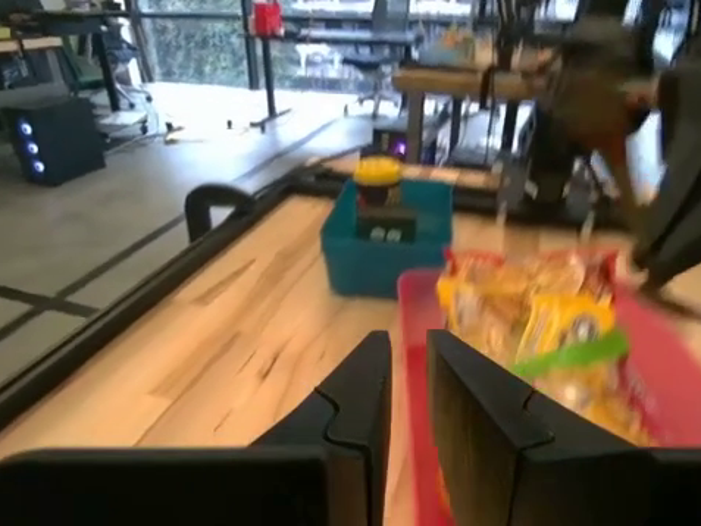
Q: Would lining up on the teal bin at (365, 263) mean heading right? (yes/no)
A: no
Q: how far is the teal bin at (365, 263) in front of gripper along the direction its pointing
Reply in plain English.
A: 33.1 cm ahead.
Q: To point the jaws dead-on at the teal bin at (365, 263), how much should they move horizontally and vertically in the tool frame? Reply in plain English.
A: It's 1.6 cm to the left and 9.4 cm down in the gripper's frame.
